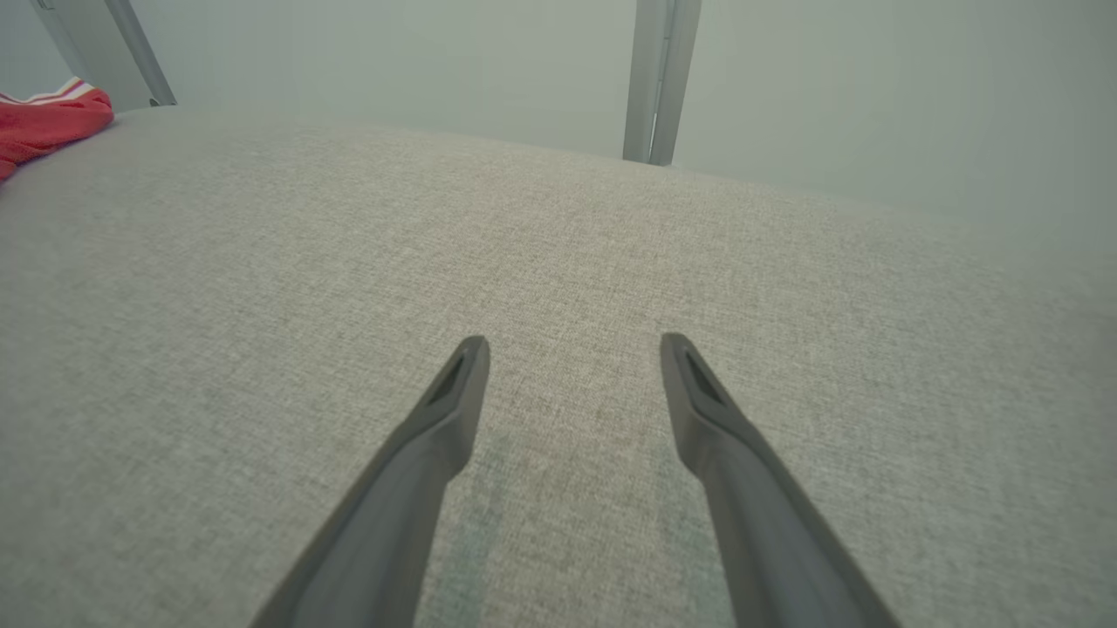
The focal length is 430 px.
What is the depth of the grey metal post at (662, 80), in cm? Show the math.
Physical size: about 6.6 cm
Endpoints: (630, 78), (687, 83)
Apparent size = sqrt((687 - 630)^2 + (83 - 78)^2) = 57 px
Depth = focal length * physical size / apparent size = 430 * 6.6 / 57 = 49.8 cm
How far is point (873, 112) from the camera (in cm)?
43.6
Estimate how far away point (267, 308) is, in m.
0.166
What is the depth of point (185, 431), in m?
0.127
